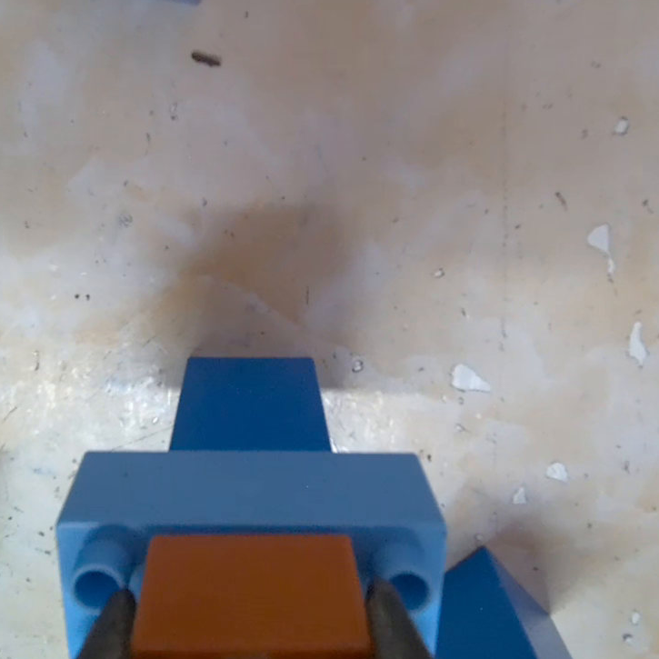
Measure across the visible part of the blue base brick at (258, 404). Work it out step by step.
Real size ≈ 3.2 cm
Endpoints: (178, 403), (322, 405)
Size in pixels = √((322 − 178)² + (405 − 403)²) = 144 px
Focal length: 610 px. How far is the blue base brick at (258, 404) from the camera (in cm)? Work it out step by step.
Depth = focal length × real size ÷ size in pixels = 610 × 3.2 ÷ 144 = 13.6 cm
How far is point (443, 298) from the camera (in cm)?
14.8
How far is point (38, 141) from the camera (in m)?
0.140
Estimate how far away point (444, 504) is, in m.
0.164
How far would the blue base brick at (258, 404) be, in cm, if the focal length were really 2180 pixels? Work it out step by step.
Depth = focal length × real size ÷ size in pixels = 2180 × 3.2 ÷ 144 = 48.4 cm
